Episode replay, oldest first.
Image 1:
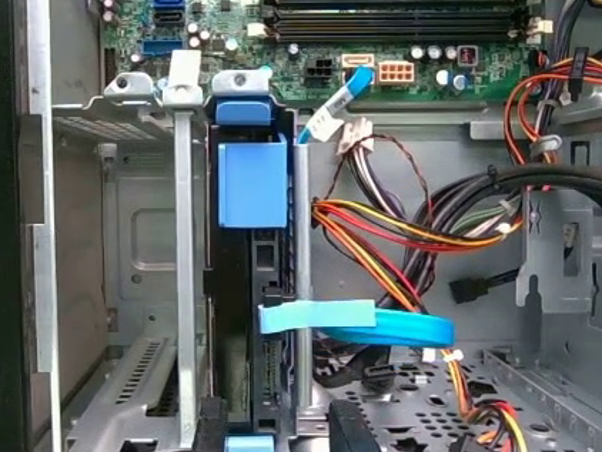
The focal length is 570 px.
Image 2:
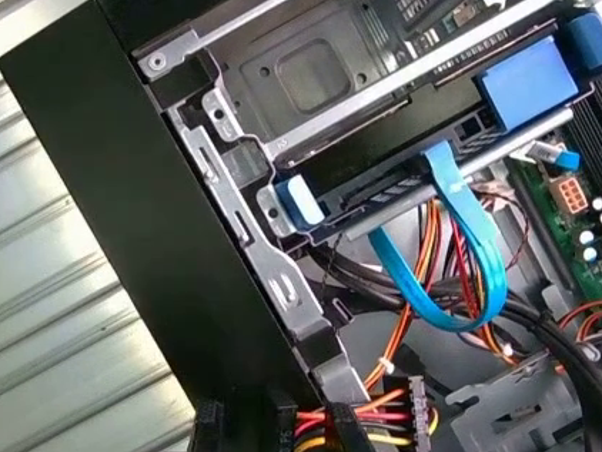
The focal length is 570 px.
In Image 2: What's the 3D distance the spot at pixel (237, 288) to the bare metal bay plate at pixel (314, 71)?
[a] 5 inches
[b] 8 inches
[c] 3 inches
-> [b]
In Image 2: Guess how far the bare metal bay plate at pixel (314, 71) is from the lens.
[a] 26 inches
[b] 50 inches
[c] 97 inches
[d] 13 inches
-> [d]
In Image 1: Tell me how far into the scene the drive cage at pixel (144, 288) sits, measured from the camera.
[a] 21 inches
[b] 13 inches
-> [b]
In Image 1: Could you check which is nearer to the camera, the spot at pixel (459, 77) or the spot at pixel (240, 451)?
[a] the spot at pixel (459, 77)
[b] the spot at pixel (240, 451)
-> [b]
